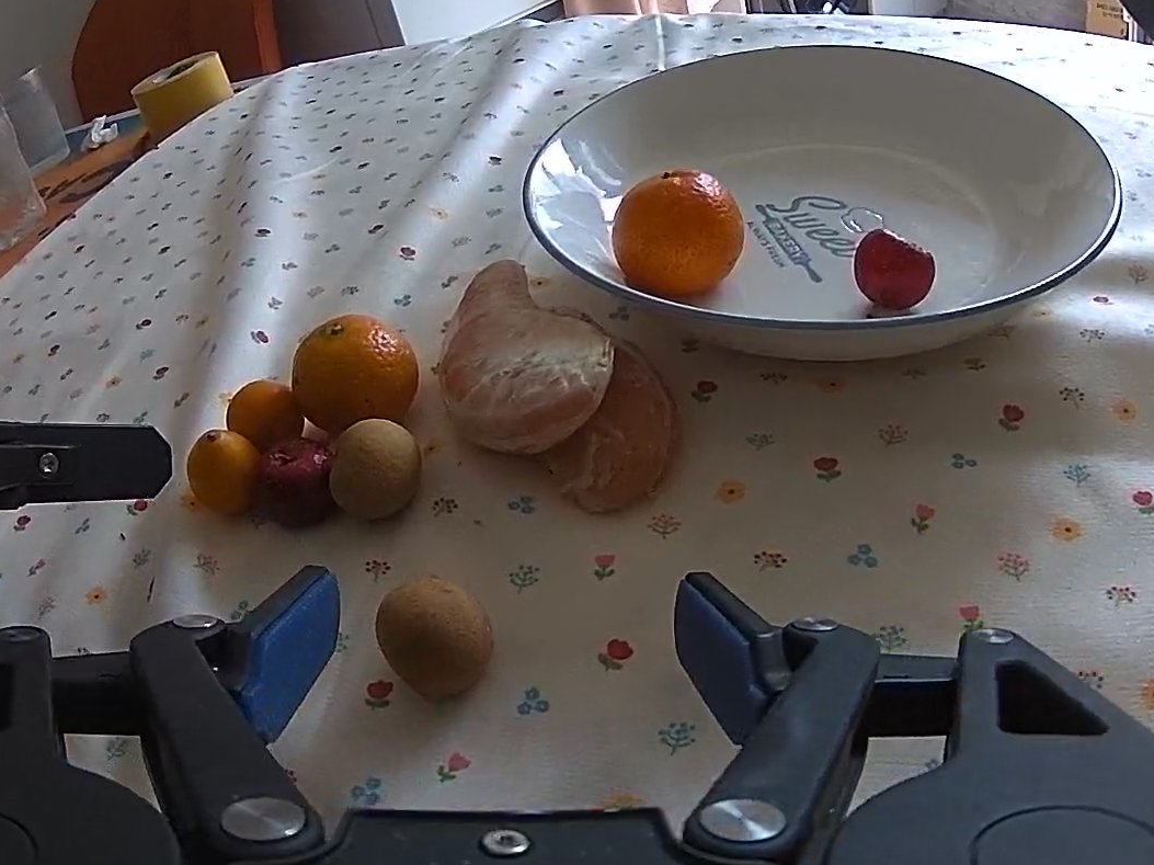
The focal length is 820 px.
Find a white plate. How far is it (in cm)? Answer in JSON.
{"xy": [831, 146], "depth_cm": 31.0}
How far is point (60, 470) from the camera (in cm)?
17.7
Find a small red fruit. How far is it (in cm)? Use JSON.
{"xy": [892, 269], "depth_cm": 22.1}
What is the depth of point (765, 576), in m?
0.182
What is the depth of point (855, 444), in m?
0.203
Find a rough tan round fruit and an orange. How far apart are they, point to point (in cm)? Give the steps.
Rough tan round fruit: pixel (435, 635), depth ≈ 16.9 cm
Orange: pixel (678, 225), depth ≈ 24.4 cm
Difference in the image plane ≈ 12.3 cm
Depth difference = 24.4 - 16.9 = 7.5 cm
Distance = √(difference in the image plane² + depth difference²) = √(12.3² + 7.5²) = 14.4 cm
